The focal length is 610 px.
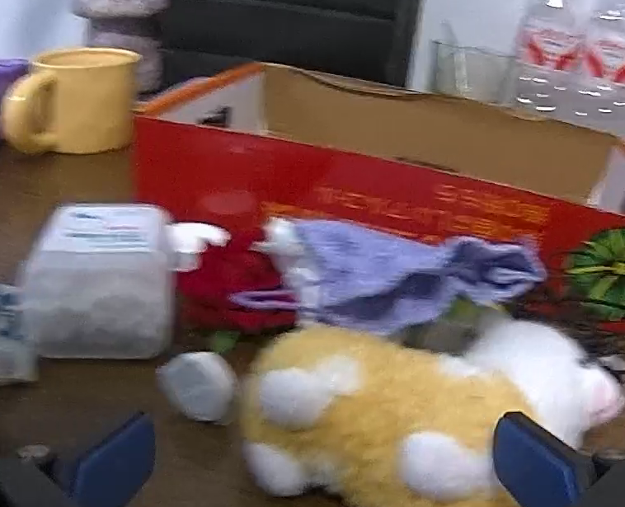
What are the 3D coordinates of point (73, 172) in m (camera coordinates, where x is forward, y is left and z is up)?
(0.450, 0.185, 0.063)

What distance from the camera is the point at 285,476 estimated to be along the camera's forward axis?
0.190m

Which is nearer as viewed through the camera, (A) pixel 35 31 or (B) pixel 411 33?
(B) pixel 411 33

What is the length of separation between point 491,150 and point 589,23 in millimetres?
194

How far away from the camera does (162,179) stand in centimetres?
35.7

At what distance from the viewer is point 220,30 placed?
60.1 cm

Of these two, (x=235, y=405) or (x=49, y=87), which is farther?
(x=49, y=87)

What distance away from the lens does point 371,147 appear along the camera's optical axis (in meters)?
0.539

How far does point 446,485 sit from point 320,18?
0.501 m

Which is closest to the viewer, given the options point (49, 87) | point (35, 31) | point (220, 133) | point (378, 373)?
point (378, 373)

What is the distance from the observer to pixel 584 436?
0.243 m

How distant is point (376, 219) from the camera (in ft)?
1.065

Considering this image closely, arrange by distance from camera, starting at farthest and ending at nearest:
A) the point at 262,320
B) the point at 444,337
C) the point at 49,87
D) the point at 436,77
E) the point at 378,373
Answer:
the point at 436,77
the point at 49,87
the point at 262,320
the point at 444,337
the point at 378,373

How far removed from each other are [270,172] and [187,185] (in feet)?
0.178

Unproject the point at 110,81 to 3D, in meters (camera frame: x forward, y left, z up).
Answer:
(0.472, 0.166, 0.142)

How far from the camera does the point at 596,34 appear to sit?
538 millimetres

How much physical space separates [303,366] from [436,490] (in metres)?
0.057

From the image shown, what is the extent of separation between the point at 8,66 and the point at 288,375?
0.439m

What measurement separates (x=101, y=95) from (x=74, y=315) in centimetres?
28.6

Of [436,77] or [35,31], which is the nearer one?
[436,77]

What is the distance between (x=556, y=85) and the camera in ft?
1.856

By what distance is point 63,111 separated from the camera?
1.531ft

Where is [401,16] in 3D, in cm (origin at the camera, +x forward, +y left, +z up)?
(54.6, -8.2, 22.4)
